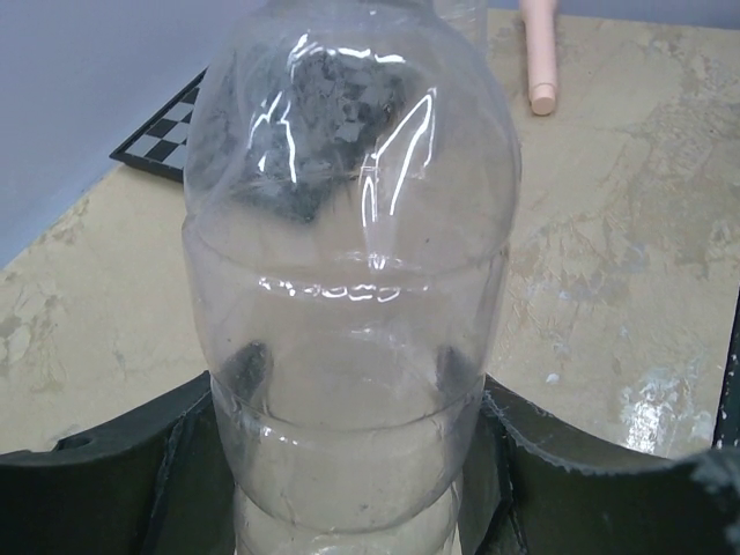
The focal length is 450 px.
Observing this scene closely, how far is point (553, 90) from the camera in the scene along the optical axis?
1.623 ft

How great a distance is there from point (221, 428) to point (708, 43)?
69.0 cm

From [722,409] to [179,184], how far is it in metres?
0.579

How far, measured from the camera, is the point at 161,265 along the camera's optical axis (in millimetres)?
480

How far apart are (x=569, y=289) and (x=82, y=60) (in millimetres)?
623

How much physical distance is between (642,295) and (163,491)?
1.284 ft

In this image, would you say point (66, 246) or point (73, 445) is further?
point (66, 246)

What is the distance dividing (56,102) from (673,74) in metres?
0.734

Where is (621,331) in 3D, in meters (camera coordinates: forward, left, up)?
(0.356, -0.194, -0.040)

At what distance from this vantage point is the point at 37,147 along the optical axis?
0.540 metres

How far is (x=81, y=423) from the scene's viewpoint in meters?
0.390

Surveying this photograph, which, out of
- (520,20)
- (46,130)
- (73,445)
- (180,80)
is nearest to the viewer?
(73,445)

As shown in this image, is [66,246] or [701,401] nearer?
[701,401]

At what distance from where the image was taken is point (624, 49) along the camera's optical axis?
1.820 ft

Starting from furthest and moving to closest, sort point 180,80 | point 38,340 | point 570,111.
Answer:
point 180,80, point 570,111, point 38,340

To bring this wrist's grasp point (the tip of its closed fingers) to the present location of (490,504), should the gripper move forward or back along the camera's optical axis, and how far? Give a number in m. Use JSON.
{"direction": "back", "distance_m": 0.068}

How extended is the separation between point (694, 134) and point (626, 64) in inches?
5.52

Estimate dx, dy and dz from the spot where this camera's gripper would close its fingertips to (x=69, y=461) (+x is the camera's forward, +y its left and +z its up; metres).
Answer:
(-0.093, 0.030, 0.002)

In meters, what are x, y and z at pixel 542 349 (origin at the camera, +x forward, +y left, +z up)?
(0.358, -0.132, -0.055)

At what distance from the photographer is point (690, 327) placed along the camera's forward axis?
348mm

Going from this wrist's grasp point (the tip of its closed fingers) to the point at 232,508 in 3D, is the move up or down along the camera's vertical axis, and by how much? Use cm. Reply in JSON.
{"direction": "down", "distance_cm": 3.1}

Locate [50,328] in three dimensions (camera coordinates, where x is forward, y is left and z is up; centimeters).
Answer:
(45.6, 33.5, -4.9)

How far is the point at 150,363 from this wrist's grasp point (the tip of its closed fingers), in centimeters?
33.6

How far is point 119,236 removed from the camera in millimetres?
518

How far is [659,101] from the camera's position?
0.493m

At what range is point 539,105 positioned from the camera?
0.500 m

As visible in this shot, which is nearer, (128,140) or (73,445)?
(73,445)
